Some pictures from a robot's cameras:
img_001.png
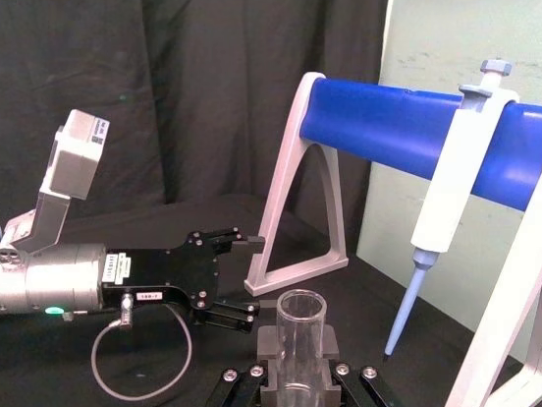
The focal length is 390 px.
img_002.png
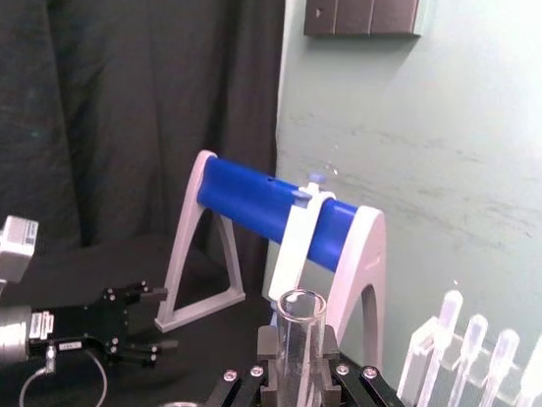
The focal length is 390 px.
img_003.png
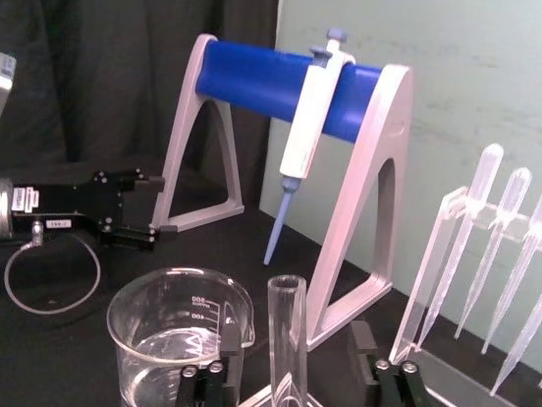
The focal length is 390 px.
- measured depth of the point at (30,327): 38.2 cm
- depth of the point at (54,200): 37.2 cm
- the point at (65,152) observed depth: 78.0 cm
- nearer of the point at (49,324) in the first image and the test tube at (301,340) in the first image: the test tube at (301,340) in the first image
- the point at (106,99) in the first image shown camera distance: 66.1 cm
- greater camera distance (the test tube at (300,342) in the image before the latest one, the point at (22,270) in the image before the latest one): the point at (22,270) in the image before the latest one
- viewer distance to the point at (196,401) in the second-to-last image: 48.2 cm
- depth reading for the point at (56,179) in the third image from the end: 23.4 cm
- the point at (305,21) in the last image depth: 88.9 cm
